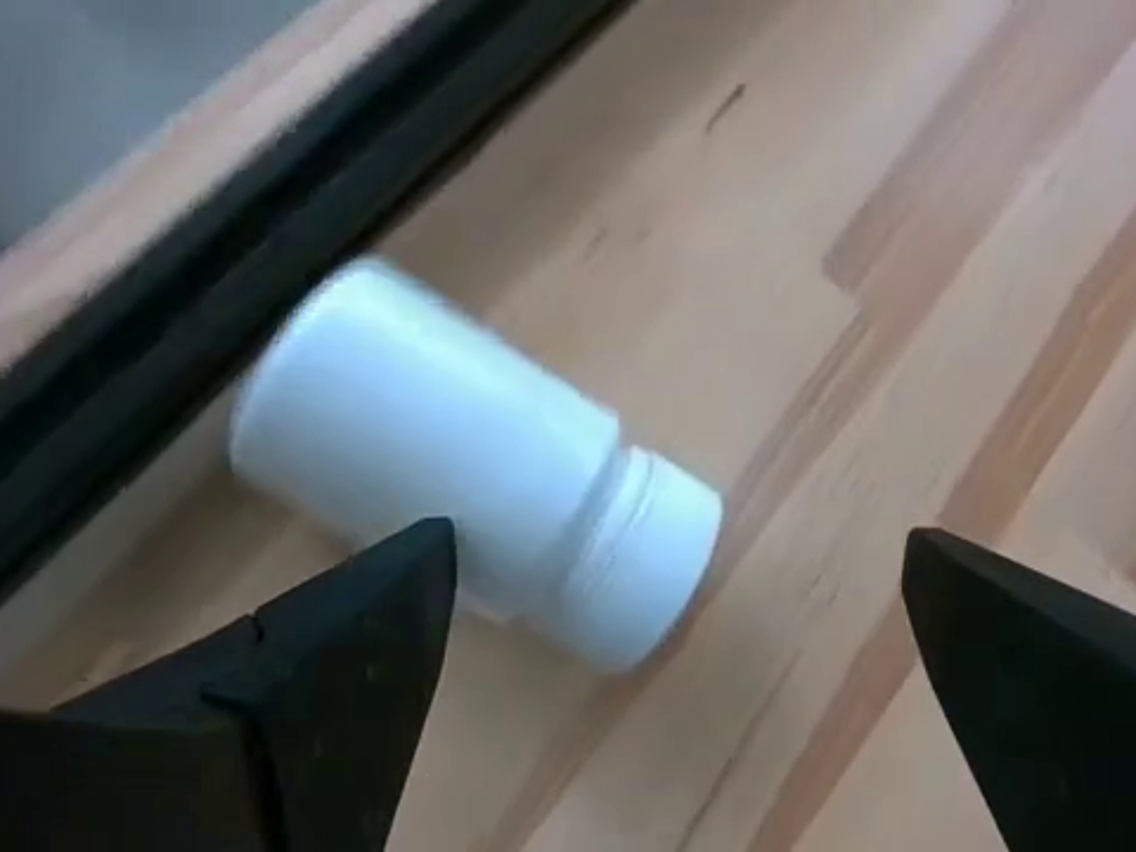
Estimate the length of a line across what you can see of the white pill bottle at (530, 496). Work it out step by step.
True size ≈ 7.3 cm
Endpoints: (271, 345), (694, 592)
Apparent size = sqrt((694 - 271)^2 + (592 - 345)^2) = 490 px
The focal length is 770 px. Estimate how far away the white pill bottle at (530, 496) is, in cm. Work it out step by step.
Depth = focal length * true size / apparent size = 770 * 7.3 / 490 = 11.5 cm
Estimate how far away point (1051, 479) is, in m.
0.17
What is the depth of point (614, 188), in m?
0.16
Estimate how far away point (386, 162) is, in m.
0.14
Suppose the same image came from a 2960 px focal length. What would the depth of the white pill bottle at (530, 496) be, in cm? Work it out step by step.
Depth = focal length * true size / apparent size = 2960 * 7.3 / 490 = 44.1 cm
